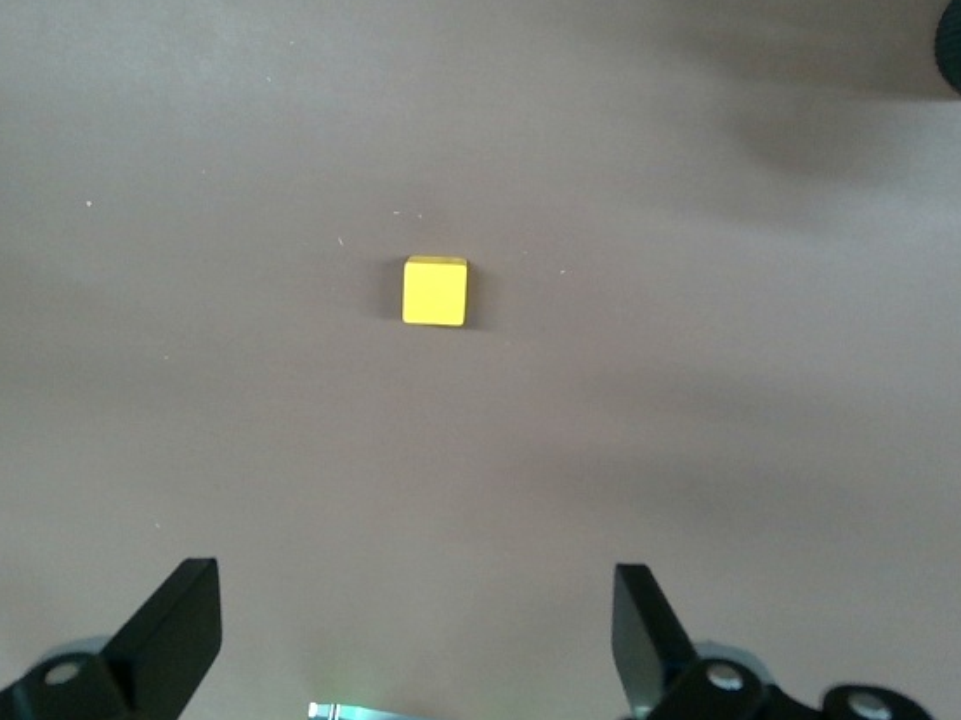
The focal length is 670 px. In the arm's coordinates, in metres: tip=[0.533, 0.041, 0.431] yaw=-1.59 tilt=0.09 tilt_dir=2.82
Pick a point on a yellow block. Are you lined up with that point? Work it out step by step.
Yellow block: pixel (434, 294)
Where the gripper would land: (461, 314)
Error right in the picture ≈ -0.021 m
Error up in the picture ≈ 0.018 m
Picture right, in the arm's axes = (cos(yaw), sin(yaw)) = (cos(-1.59), sin(-1.59)) = (-0.019, -1.000)
Picture up, in the arm's axes = (-sin(yaw), cos(yaw)) = (1.000, -0.019)
Move = error right × picture right + error up × picture up = -0.021 × (-0.019, -1.000) + 0.018 × (1.000, -0.019) = (0.018, 0.021) m
Target = tip + move = (0.533, 0.041) + (0.018, 0.021) = (0.551, 0.062) m
Distance to move = √(0.018² + 0.021²) = 0.028 m
Lined up (within 0.02 m)? 0.028 ≥ 0.02, so no
